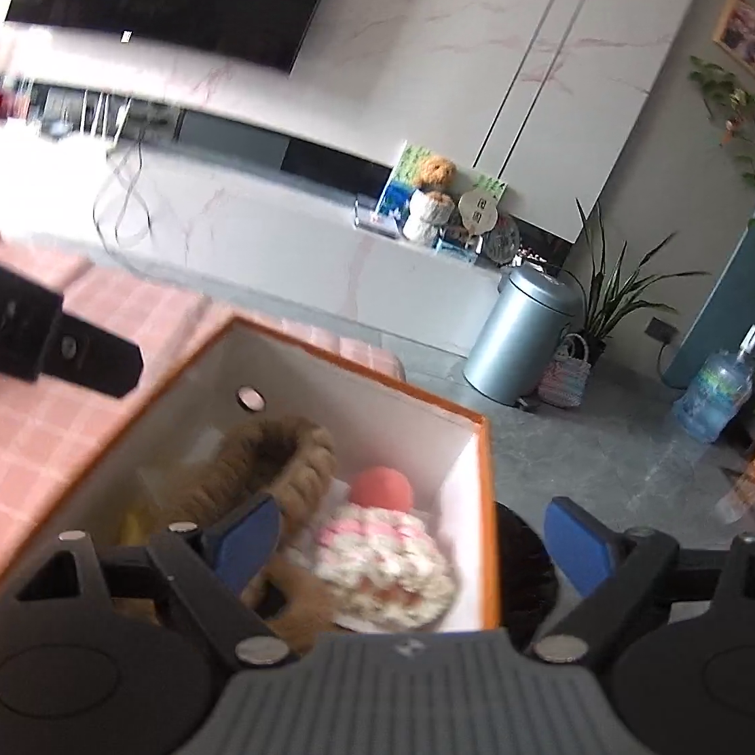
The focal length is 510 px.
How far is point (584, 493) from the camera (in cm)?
136.9
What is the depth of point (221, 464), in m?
0.319
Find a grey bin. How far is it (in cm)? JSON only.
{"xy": [536, 309], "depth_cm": 145.6}
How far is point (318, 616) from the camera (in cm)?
25.1
